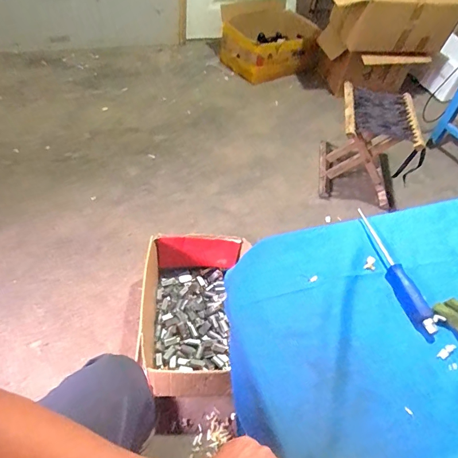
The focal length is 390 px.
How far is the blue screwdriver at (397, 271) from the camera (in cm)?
49.0
